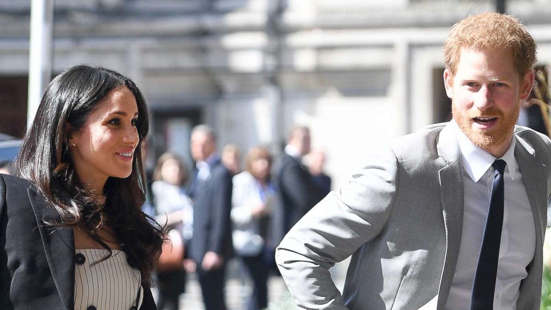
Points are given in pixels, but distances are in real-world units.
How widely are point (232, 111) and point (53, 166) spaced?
59.6ft

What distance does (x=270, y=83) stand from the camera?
22781 millimetres

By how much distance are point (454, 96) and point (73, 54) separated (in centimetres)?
1878

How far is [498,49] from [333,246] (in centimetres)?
69

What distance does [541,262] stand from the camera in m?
4.96

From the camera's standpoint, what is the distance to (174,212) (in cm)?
1571

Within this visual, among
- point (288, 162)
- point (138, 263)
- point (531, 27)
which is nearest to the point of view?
point (138, 263)

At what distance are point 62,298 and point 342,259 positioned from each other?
2.59ft

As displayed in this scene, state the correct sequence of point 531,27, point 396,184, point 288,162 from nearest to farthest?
1. point 396,184
2. point 288,162
3. point 531,27

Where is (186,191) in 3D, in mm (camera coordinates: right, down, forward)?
(-835, 338, 16281)

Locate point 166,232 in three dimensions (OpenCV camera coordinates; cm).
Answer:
(-38, 27, 617)

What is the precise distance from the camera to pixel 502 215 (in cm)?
471

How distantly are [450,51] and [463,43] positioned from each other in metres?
0.09

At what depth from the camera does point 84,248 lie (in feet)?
17.2

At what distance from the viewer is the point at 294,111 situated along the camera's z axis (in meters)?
22.8

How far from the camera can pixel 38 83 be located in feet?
30.6

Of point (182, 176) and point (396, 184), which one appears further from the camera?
point (182, 176)

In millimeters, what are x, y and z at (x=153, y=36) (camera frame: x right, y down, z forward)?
(-1644, -1595, 23453)

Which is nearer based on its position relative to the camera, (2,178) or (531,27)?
(2,178)

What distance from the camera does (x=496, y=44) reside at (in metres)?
4.66

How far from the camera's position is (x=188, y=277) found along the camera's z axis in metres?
22.0

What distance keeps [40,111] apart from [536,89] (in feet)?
7.93
